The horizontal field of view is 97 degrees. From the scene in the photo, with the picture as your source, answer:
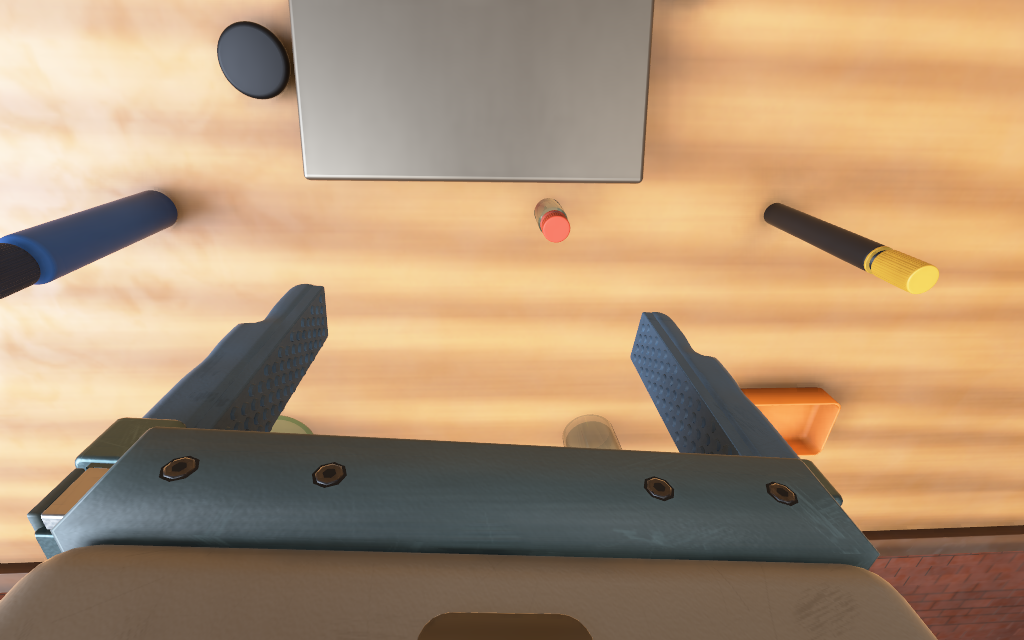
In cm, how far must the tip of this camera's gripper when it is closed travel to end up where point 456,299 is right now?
19.9

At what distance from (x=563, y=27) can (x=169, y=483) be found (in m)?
0.28

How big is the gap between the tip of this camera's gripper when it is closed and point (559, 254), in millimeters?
195

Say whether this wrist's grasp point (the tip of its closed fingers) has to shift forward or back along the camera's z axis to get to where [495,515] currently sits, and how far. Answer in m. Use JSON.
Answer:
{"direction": "back", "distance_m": 0.100}

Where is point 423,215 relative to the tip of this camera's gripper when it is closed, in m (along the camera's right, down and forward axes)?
(-0.054, -0.076, 0.164)

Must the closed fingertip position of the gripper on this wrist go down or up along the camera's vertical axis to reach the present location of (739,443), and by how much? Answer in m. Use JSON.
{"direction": "down", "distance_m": 0.027}

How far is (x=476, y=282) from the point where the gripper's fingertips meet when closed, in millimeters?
193

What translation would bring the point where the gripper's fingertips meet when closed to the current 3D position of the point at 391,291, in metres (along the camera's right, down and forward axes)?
(-0.084, -0.023, 0.189)

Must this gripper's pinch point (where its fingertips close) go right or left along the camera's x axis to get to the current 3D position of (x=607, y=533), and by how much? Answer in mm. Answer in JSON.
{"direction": "right", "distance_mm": 23}

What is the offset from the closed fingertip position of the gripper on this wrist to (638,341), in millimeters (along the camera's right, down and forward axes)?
(55, 6, 0)

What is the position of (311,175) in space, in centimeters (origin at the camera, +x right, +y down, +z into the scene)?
(-11.5, -8.3, 26.1)

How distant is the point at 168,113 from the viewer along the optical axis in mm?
288

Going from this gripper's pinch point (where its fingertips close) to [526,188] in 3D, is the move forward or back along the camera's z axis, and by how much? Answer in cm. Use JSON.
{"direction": "forward", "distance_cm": 15.9}

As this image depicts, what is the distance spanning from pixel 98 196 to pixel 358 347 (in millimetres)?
198

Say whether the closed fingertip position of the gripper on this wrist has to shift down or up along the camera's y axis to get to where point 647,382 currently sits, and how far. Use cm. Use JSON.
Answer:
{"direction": "down", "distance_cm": 2.0}

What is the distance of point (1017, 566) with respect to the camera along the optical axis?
6.003 feet

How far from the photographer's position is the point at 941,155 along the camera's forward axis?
329 millimetres

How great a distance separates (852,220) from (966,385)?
23.3 centimetres

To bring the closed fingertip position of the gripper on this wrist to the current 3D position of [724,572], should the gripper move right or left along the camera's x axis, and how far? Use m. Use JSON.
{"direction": "right", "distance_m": 0.037}

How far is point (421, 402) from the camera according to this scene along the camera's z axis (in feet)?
1.32
